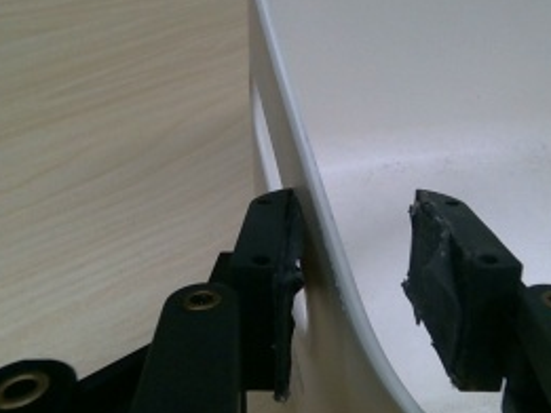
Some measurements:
depth of pixel (410, 68)	9.1 inches
pixel (397, 241) depth from viewpoint	9.0 inches
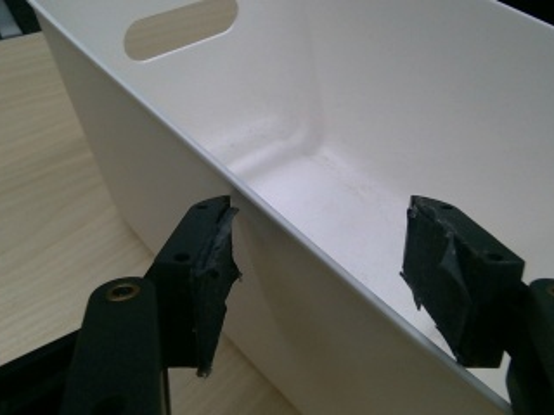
depth of pixel (148, 339)	2.2 inches
pixel (314, 61) depth from viewpoint	11.3 inches
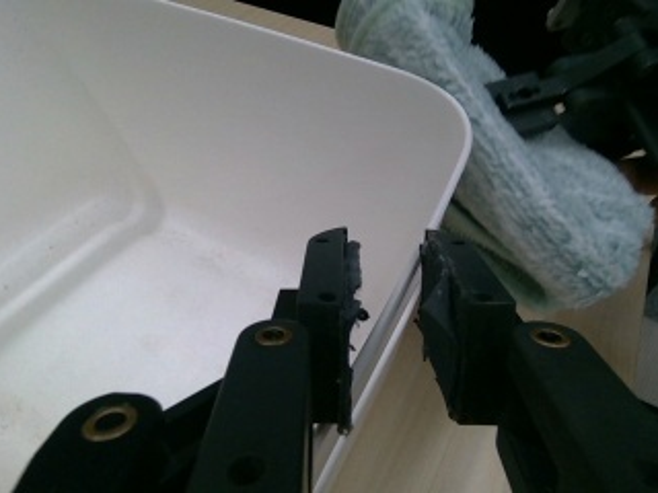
depth of pixel (112, 27)	9.1 inches
pixel (587, 261) depth from viewpoint	6.3 inches
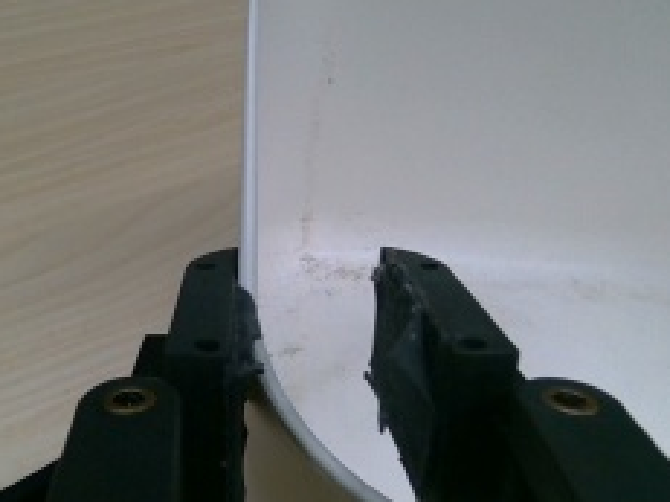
depth of pixel (604, 47)	9.7 inches
pixel (604, 425) depth from viewpoint	2.8 inches
